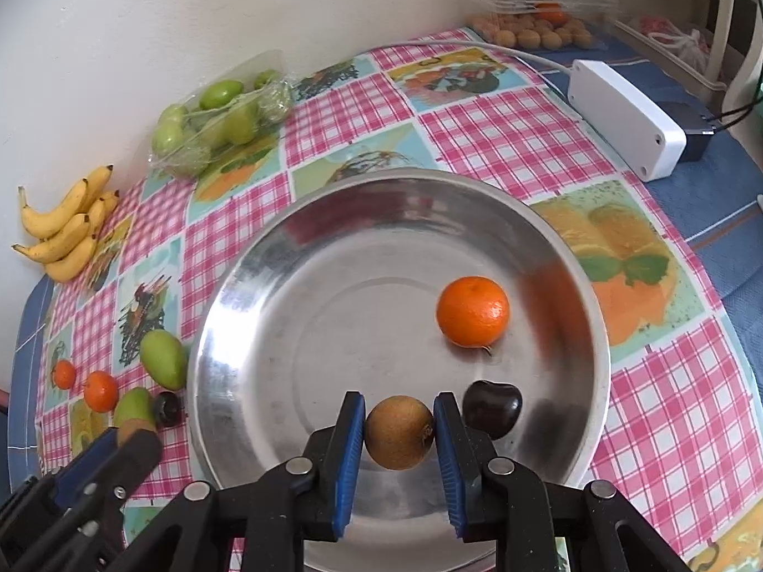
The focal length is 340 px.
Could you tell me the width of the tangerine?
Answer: About 3.7 cm.
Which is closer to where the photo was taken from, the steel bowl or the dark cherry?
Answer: The dark cherry sits closer.
